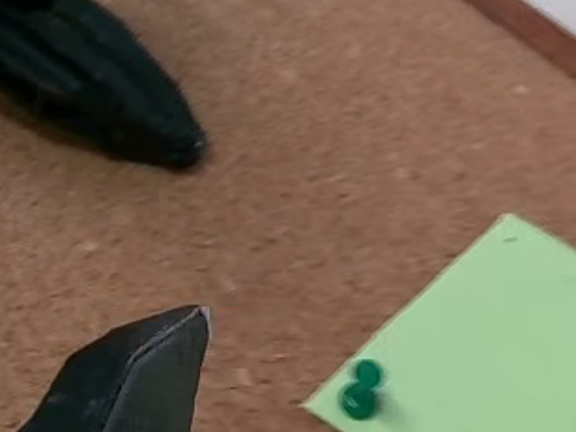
If I'm looking through this camera, how far away is the spot at pixel (406, 19) (cm)? Leave out the unit.
Answer: 25.8
Is the spot at pixel (219, 257) nearer than 9 cm to the camera or not? (yes/no)
Answer: No.
Work out how much farther the spot at pixel (0, 229) lies from the camera than the spot at pixel (51, 431) does. (Unit: cm) Leave out the unit.
Answer: 11.6
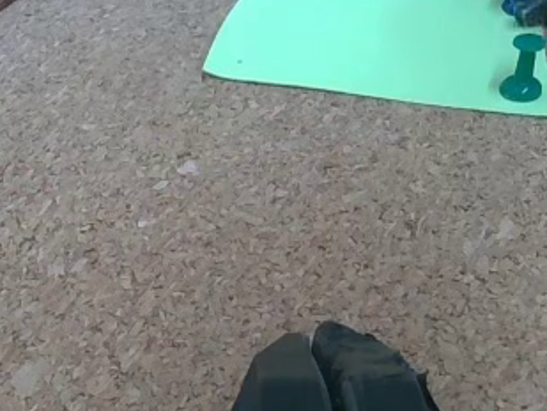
If I'm looking through this camera, how far away is the spot at pixel (231, 245) (cm)? Leave out the unit.
Answer: 12.4
Is the spot at pixel (131, 149) nearer than 30 cm to the camera or not? (yes/no)
Answer: Yes.
Work out how much farther the spot at pixel (131, 34) lies from the camera than the spot at pixel (365, 390) does. (Unit: cm) Leave out the unit.
Answer: 10.3
